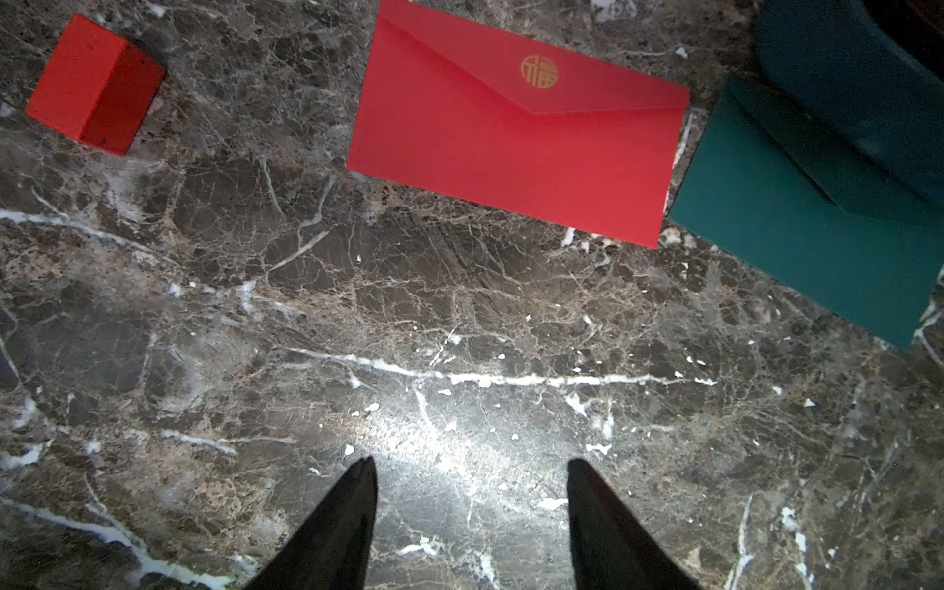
Determine if the green envelope near 791,201 sits right or left of the red envelope near 503,121 in the picture. Answer: Right
Looking at this image, would you say the small red block near 96,89 sits more than 15 cm from the gripper's fingertips in a direct line? Answer: Yes
Relative to the photo, should the green envelope near 791,201 be pushed down or up so it arrives at the small red block near 96,89? Answer: Up
